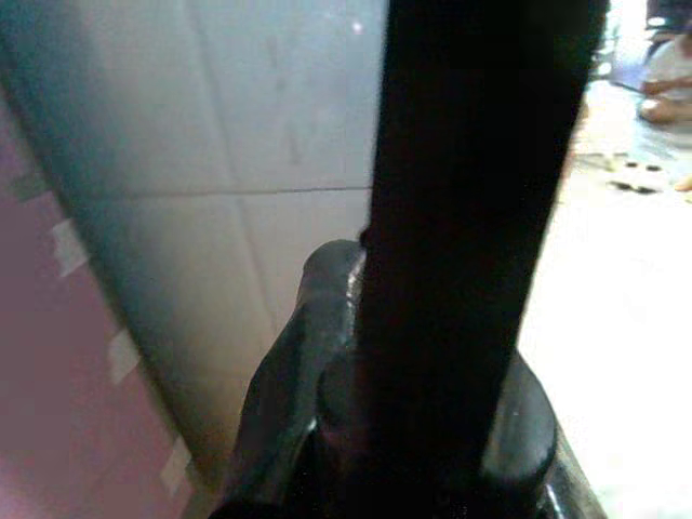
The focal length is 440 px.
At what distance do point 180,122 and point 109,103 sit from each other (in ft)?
0.229

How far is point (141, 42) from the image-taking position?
0.366 metres

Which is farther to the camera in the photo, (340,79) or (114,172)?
(114,172)

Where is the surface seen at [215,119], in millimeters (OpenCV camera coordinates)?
(-114, -120, 385)

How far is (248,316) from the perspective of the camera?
0.498m

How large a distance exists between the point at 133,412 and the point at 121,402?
0.018 m

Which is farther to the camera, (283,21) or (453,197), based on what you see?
(283,21)

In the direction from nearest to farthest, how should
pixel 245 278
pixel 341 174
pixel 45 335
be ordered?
pixel 45 335 < pixel 341 174 < pixel 245 278

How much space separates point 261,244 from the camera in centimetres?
44.2

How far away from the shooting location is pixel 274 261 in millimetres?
449

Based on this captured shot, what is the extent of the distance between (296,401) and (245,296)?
1.426 feet

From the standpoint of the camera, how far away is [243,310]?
1.628 feet

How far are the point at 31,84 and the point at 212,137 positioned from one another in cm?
18.2

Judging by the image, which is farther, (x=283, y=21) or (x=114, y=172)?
(x=114, y=172)

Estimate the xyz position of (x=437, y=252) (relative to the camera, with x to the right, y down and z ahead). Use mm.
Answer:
(12, -1, 56)

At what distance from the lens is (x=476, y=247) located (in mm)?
56

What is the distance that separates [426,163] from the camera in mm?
54

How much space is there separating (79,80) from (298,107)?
20.8cm

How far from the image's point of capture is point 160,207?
0.451 m

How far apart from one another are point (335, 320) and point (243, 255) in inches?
15.76

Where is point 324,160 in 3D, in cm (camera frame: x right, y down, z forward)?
(-1.8, -8.3, 37.9)

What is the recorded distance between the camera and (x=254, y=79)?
35.8 centimetres

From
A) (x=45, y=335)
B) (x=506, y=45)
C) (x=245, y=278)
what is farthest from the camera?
(x=245, y=278)
